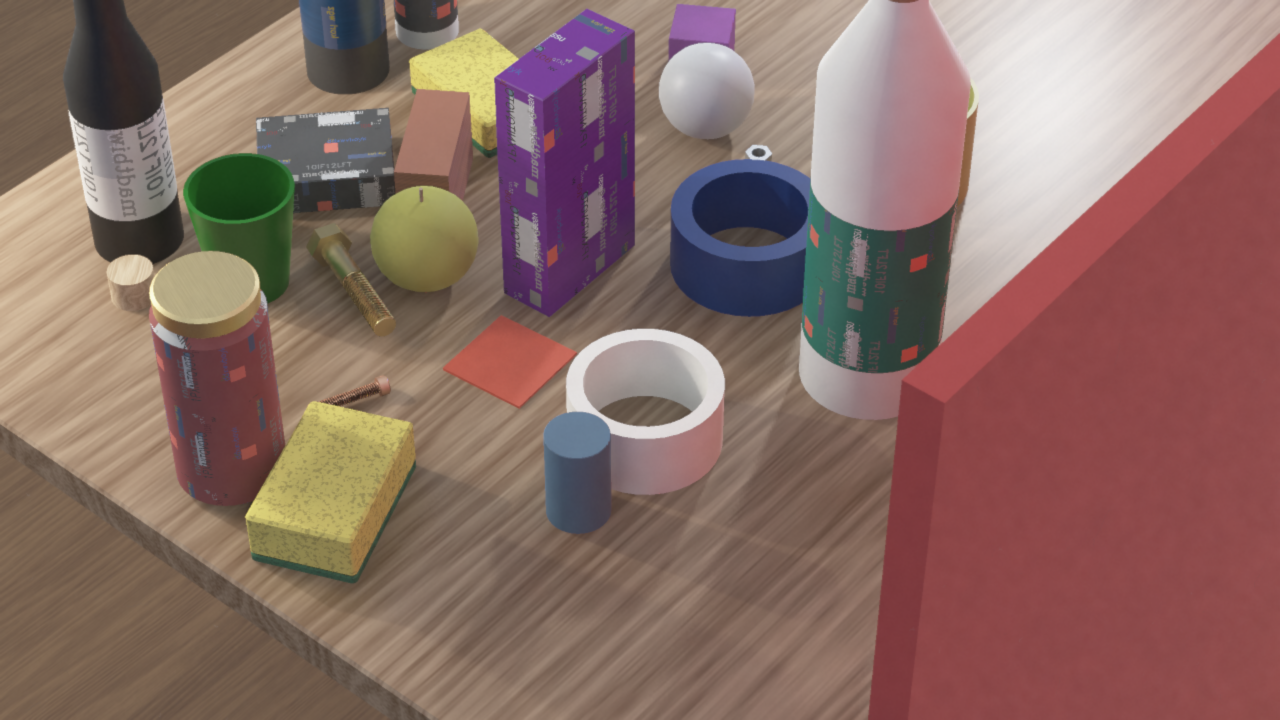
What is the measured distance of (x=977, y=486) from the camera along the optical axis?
3.435 ft

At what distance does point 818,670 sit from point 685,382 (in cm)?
22.6

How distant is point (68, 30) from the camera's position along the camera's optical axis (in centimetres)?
341.8

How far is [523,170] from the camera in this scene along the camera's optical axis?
1599 millimetres

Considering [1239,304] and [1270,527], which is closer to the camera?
[1239,304]

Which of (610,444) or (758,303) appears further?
(758,303)

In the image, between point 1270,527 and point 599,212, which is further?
point 599,212

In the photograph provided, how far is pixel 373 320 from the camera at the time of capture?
1.644 meters

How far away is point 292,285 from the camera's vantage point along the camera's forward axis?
1693mm

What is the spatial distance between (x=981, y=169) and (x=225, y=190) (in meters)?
0.518

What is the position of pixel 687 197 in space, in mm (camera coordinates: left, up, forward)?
(-31, 106, 1685)

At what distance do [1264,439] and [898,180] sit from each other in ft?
0.846

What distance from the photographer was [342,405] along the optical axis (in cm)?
160.6

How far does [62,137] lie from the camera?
3252 mm

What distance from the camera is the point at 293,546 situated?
1.494 metres

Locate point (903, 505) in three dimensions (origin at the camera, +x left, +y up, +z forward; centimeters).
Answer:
(-10.5, -5.8, 102.9)

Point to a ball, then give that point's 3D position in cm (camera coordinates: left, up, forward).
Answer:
(706, 91), at (-4.5, 18.4, 175.8)

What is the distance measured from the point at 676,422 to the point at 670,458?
0.074ft
